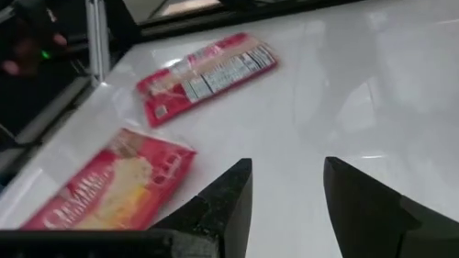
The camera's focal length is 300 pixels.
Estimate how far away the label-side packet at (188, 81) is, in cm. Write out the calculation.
True span ≈ 16.1 cm
Endpoints: (143, 105), (264, 44)
Span in pixels = √((264 - 143)² + (105 - 44)²) = 136 px
Depth = focal length · true span / span in pixels = 300 · 16.1 / 136 = 35.5 cm
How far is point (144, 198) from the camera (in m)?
0.227
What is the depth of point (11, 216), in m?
0.274
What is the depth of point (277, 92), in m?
0.310
